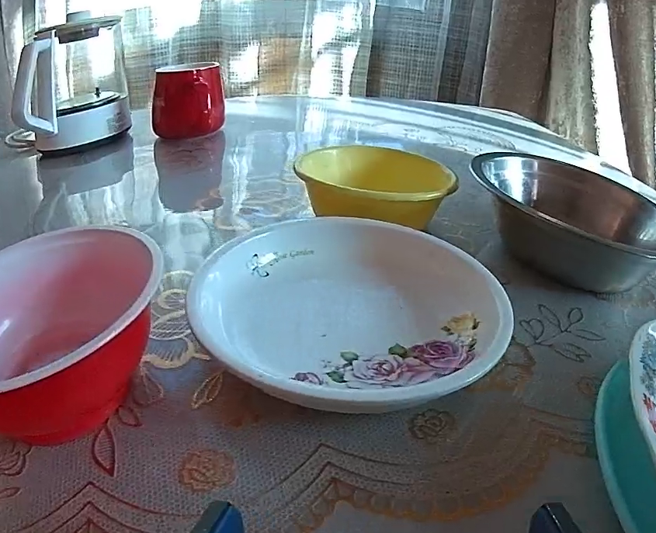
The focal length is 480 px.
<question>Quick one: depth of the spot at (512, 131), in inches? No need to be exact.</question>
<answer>28 in</answer>
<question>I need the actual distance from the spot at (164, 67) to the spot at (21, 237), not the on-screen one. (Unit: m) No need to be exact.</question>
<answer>0.30 m</answer>
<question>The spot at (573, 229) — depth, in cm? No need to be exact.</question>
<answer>25 cm</answer>
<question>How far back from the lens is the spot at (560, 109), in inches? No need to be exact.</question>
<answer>38 in</answer>
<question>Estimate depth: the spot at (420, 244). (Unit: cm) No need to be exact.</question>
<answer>27 cm</answer>
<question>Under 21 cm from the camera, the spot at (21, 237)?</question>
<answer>nope</answer>
